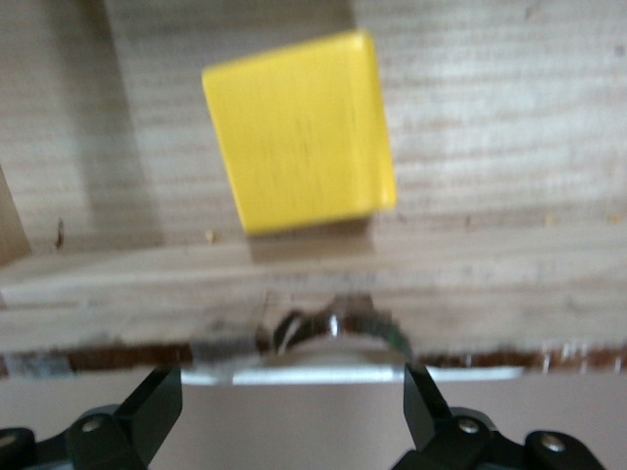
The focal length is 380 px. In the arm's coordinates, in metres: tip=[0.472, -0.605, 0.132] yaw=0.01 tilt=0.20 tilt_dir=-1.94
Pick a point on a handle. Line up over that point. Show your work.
Handle: pixel (333, 372)
Spot straight below the gripper: (307, 312)
Gap right in the image ~ 0.018 m
Gap up in the image ~ 0.028 m, ignoring height (the point only appears below the landing spot because of the viewpoint)
Image right, in the arm's axes = (cos(yaw), sin(yaw)) = (cos(0.01), sin(0.01)) = (1.000, 0.010)
Image up, in the arm's axes = (-sin(yaw), cos(yaw)) = (-0.010, 1.000)
Move = gap right * image right + gap up * image up = 0.018 * (1.000, 0.010) + 0.028 * (-0.010, 1.000) = (0.018, 0.028) m
Target = tip + move = (0.472, -0.605) + (0.018, 0.028) = (0.490, -0.577) m
Length of the move = sqrt(0.018**2 + 0.028**2) = 0.033 m
Already lined up (within 0.02 m)? 0.033 >= 0.02, so no
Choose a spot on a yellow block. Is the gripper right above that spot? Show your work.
Yellow block: pixel (299, 146)
Spot straight below the gripper: (307, 312)
Gap right in the image ~ 0.004 m
Gap up in the image ~ 0.099 m
Image right, in the arm's axes = (cos(yaw), sin(yaw)) = (cos(0.01), sin(0.01)) = (1.000, 0.010)
Image up, in the arm's axes = (-sin(yaw), cos(yaw)) = (-0.010, 1.000)
Move = gap right * image right + gap up * image up = 0.004 * (1.000, 0.010) + 0.099 * (-0.010, 1.000) = (0.003, 0.099) m
Target = tip + move = (0.472, -0.605) + (0.003, 0.099) = (0.475, -0.506) m
Length of the move = sqrt(0.003**2 + 0.099**2) = 0.099 m
Lined up (within 0.02 m)? 0.099 >= 0.02, so no
